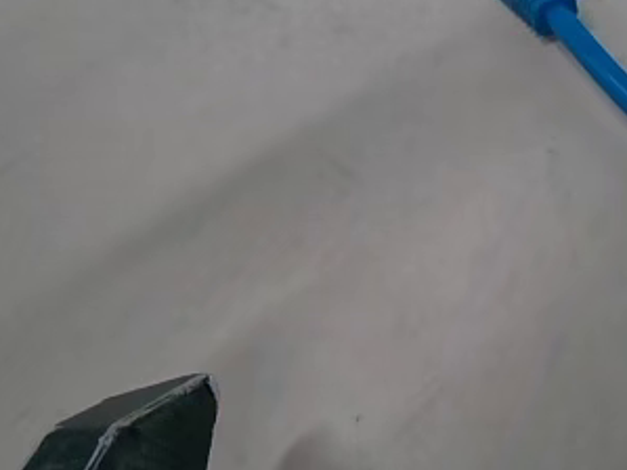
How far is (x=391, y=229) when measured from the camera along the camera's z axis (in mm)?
140

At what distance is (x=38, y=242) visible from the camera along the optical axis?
6.13 inches

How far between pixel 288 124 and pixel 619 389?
3.26 inches

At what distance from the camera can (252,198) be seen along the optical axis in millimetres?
152

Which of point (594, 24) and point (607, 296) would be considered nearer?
point (607, 296)

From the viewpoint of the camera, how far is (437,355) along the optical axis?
0.121 metres

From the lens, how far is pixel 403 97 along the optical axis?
6.38 inches

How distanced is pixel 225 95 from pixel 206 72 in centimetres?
1.0

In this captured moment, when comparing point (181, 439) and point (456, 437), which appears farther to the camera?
point (456, 437)

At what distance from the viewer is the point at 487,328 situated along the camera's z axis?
123 mm

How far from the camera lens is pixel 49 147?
0.173 m

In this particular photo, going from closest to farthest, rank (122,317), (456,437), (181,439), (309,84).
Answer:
1. (181,439)
2. (456,437)
3. (122,317)
4. (309,84)

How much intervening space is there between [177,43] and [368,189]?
0.067 metres

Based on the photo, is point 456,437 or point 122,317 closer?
point 456,437

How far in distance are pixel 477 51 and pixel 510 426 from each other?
0.086 meters

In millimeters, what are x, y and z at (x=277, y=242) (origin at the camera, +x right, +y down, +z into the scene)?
(-6, 1, 143)

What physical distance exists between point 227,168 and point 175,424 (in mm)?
77

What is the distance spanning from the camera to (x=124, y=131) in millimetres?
172

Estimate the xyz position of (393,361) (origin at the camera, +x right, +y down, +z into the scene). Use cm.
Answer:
(1.2, 1.9, 12.2)

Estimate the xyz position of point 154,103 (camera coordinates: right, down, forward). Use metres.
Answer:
(-0.032, -0.026, 0.176)

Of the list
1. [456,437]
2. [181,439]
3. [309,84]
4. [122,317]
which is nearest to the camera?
[181,439]

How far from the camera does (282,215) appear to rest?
148mm

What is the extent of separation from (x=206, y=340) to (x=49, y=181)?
5.4 cm
